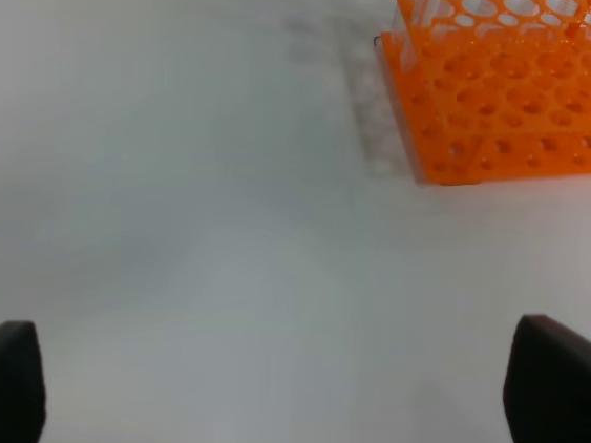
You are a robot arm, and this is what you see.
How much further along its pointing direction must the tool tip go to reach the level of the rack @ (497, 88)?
284 millimeters

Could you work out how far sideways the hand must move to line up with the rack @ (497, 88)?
right: 140 millimeters

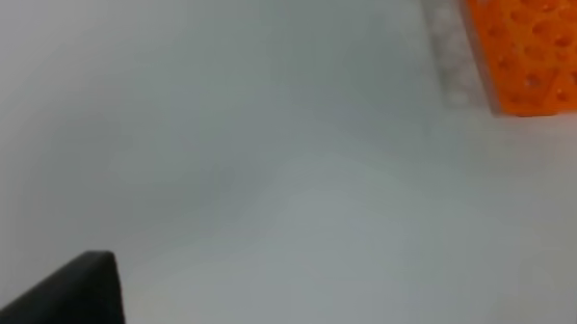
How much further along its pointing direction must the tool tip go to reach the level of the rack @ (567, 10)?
288 millimeters

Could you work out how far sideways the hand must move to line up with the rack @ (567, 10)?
right: 138 millimeters

